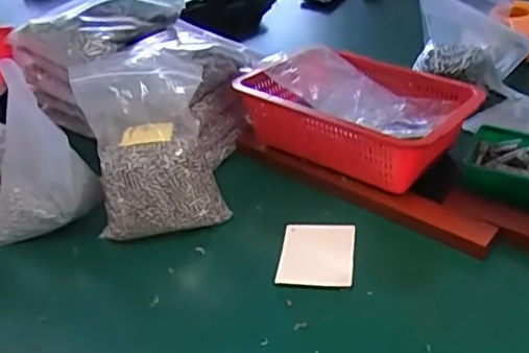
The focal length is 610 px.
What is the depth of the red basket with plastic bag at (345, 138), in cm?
83.7
